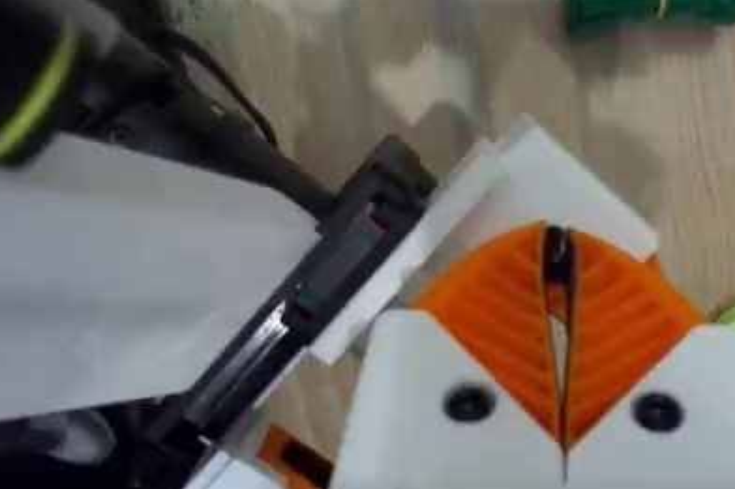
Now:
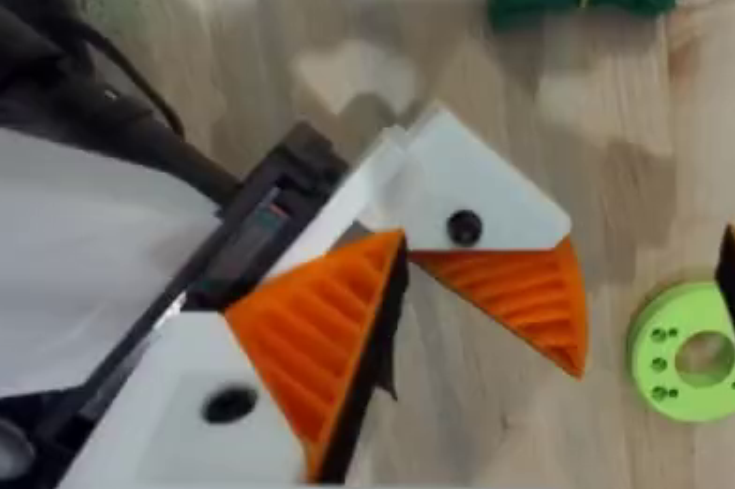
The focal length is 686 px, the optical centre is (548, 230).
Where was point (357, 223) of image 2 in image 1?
[451, 237]
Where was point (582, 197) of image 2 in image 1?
[656, 209]
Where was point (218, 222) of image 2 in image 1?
[318, 236]
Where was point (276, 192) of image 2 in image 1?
[372, 206]
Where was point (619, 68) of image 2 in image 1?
[695, 77]
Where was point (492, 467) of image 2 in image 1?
hidden
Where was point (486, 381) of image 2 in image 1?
hidden
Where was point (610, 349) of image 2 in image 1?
hidden
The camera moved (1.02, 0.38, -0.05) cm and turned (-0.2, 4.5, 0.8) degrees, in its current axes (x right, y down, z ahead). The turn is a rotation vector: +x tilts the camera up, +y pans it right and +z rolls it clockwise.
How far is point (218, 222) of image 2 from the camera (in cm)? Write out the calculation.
In image 1: (318, 236)
Lens distortion: small
Without the rotation = (318, 236) rotated by (0.2, -4.5, -0.8) degrees = (256, 237)
Disparity in x = 256 − 218 = 38 px
Pixels from centre = 256 − 548 = -292 px
Depth = (focal length × move right − pixels from centre × move ahead) ÷ disparity = (686 × 1.02 − (-292) × (-0.05)) ÷ 38 = (699.72 − 14.6) ÷ 38 = 685.12 ÷ 38 = 18.0 cm
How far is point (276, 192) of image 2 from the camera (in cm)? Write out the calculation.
In image 1: (372, 206)
Lens distortion: small
Without the rotation = (372, 206) rotated by (0.2, -4.5, -0.8) degrees = (313, 206)
Disparity in x = 313 − 276 = 37 px
Pixels from centre = 313 − 548 = -235 px
Depth = (focal length × move right − pixels from centre × move ahead) ÷ disparity = (686 × 1.02 − (-235) × (-0.05)) ÷ 37 = (699.72 − 11.75) ÷ 37 = 687.97 ÷ 37 = 18.6 cm
